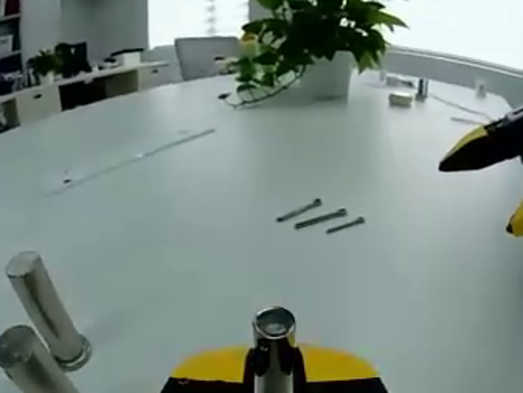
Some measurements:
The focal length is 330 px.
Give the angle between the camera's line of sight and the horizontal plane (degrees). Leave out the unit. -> 27
